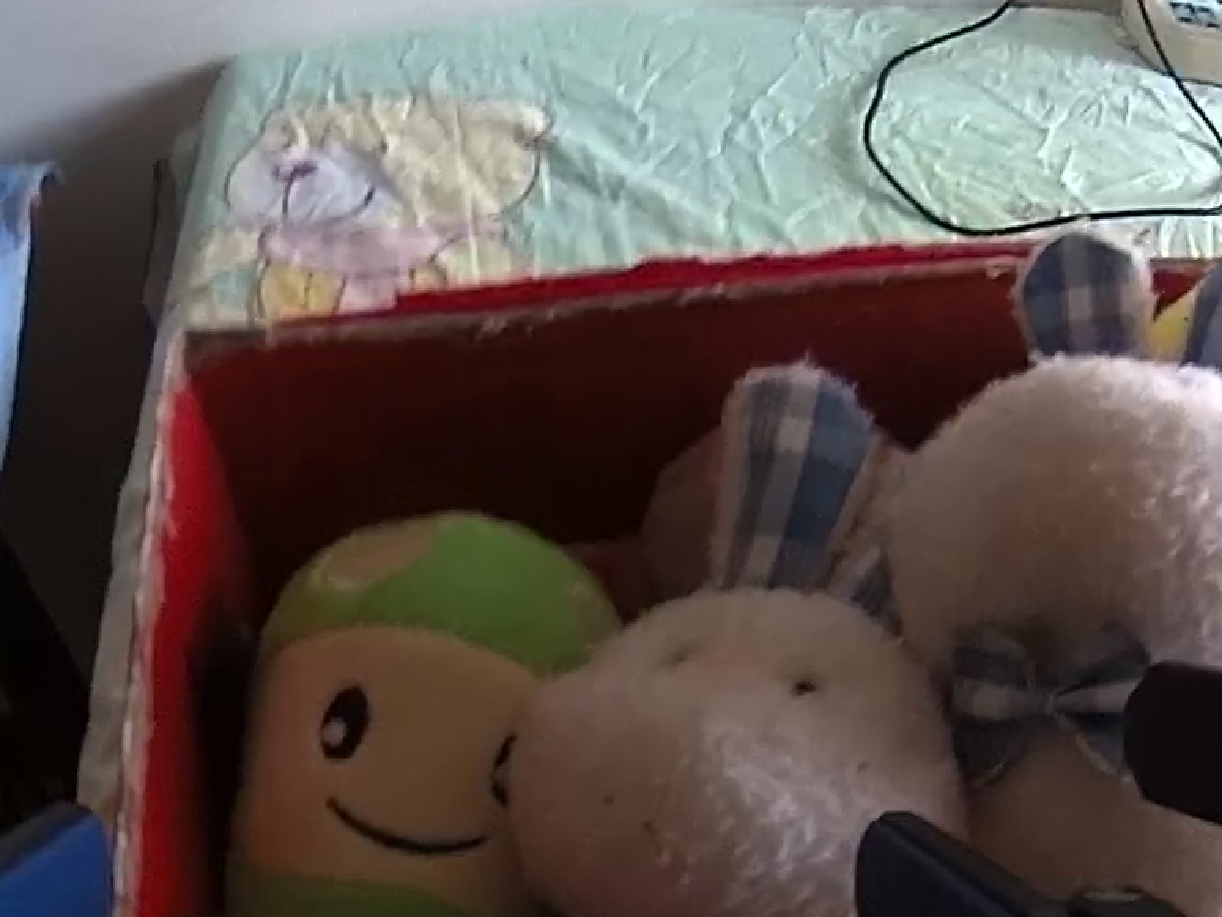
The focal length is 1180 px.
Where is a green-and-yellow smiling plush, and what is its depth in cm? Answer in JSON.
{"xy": [381, 905], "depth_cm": 19.8}
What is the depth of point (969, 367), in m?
0.270
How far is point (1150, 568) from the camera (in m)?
0.153
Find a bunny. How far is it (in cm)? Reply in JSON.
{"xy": [696, 783], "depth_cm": 16.4}
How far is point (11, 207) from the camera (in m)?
0.538
